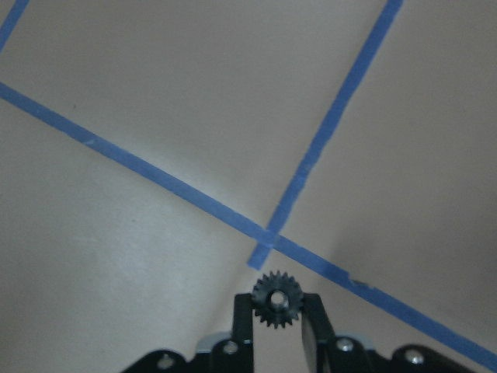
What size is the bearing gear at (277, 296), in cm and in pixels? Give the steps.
Actual size ≈ 2.2 cm
Opposite edges: (272, 272), (284, 327)
Apparent size = √((284 − 272)² + (327 − 272)²) = 56 px
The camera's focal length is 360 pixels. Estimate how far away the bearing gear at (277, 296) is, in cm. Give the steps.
Distance from the camera = focal length × actual size / apparent size = 360 × 2.2 / 56 = 14.1 cm
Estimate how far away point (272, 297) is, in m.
0.149
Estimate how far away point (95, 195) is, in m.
0.249
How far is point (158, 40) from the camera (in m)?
0.254
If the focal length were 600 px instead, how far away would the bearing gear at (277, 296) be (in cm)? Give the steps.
Distance from the camera = focal length × actual size / apparent size = 600 × 2.2 / 56 = 23.6 cm
